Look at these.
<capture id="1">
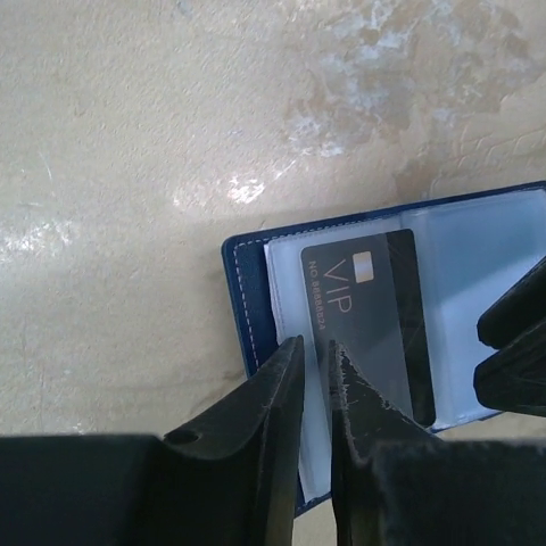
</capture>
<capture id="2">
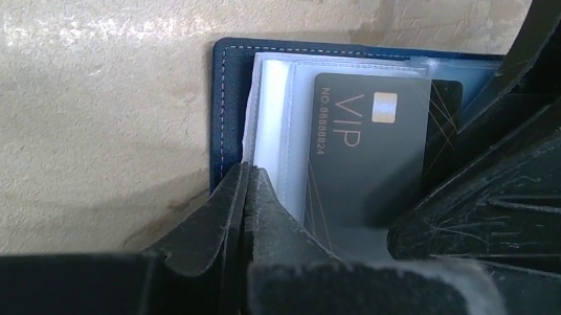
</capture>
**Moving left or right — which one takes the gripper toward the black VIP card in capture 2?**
Right.

